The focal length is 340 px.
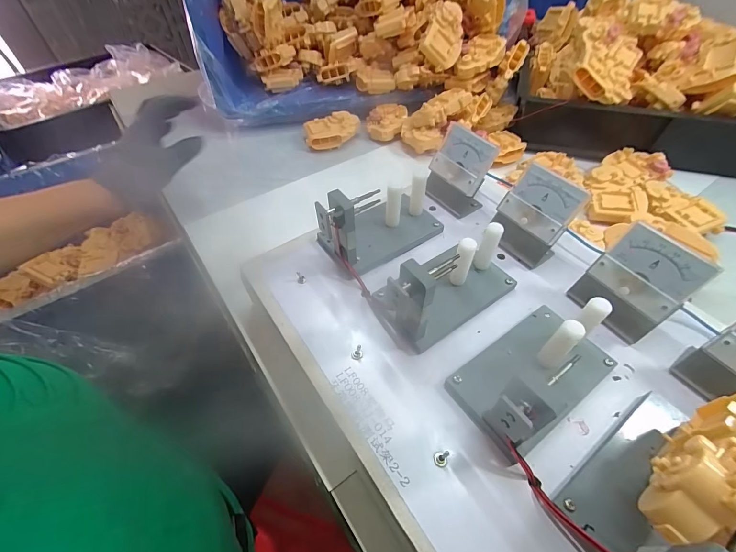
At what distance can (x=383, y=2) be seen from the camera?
1.950 feet

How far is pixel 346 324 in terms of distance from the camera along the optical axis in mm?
303

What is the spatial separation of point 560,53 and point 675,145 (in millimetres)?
252

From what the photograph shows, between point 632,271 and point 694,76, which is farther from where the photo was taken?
point 694,76

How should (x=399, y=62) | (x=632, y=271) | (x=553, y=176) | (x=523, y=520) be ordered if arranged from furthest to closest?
(x=399, y=62)
(x=553, y=176)
(x=632, y=271)
(x=523, y=520)

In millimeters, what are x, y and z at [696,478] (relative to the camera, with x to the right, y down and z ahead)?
(156, 96, 161)

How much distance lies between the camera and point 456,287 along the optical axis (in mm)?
316

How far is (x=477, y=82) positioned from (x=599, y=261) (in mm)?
466

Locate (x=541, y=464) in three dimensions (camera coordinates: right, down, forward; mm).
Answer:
(118, 128, 230)

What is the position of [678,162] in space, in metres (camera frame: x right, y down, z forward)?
(0.502, -0.183, 0.547)

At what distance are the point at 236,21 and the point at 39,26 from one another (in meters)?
1.903

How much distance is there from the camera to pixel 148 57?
106.7cm

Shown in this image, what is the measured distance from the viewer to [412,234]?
0.365 m

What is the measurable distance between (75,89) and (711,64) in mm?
1479

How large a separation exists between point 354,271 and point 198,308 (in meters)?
0.381

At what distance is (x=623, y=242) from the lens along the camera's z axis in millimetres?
279

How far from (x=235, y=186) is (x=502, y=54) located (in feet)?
1.677

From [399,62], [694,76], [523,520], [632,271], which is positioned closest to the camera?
[523,520]

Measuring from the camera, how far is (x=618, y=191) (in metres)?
0.474

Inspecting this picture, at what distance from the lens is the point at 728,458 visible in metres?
0.162

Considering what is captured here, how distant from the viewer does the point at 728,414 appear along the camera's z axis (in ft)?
0.605

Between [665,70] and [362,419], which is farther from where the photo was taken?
[665,70]

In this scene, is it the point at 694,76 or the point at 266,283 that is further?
the point at 694,76
